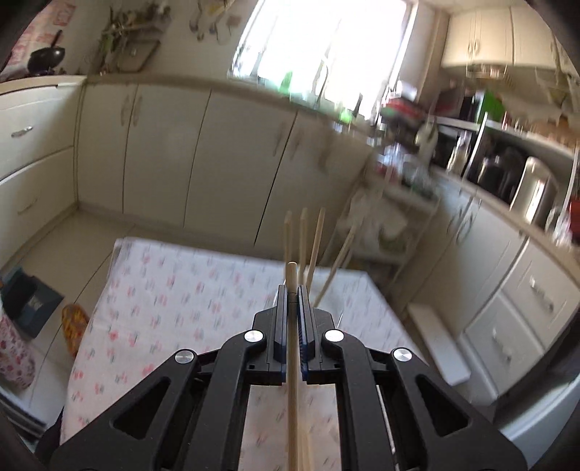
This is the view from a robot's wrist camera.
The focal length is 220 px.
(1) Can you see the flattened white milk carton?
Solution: no
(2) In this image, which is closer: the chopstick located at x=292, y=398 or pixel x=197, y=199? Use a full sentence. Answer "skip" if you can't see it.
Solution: For the chopstick located at x=292, y=398 versus pixel x=197, y=199, closer to the camera is the chopstick located at x=292, y=398.
